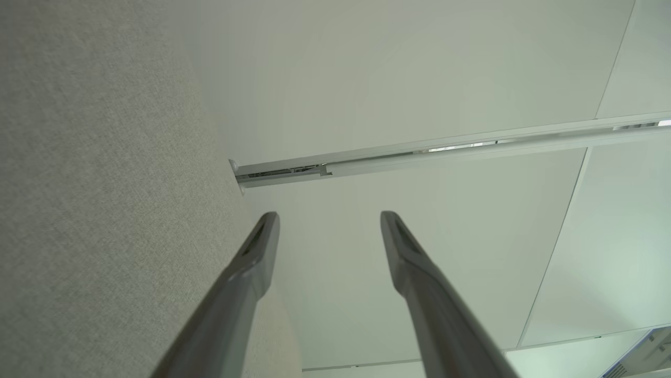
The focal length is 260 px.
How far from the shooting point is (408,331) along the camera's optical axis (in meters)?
1.162

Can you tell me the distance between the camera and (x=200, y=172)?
11.39 inches

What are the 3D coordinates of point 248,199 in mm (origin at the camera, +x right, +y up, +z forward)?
(-268, 3, 783)

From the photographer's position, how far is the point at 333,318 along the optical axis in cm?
109.5

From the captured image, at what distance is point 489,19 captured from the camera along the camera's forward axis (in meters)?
0.567

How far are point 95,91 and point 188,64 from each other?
0.182 meters

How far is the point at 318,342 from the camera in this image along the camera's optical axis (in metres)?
1.175

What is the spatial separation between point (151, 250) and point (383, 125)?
2.016 feet

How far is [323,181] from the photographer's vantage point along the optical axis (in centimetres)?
76.4

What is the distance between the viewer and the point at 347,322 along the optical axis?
1.110m

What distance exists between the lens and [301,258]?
911 mm

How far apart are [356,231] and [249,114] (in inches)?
18.98

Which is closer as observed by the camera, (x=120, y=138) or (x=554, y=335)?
(x=120, y=138)

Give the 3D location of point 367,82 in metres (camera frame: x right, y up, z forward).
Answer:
(0.078, 0.292, 0.634)

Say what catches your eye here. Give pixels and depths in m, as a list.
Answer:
- slim pale rail (445, 147): 0.732 m

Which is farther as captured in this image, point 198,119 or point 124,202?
point 198,119

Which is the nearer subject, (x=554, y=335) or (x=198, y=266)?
(x=198, y=266)

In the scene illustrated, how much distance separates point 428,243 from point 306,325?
63.3 centimetres
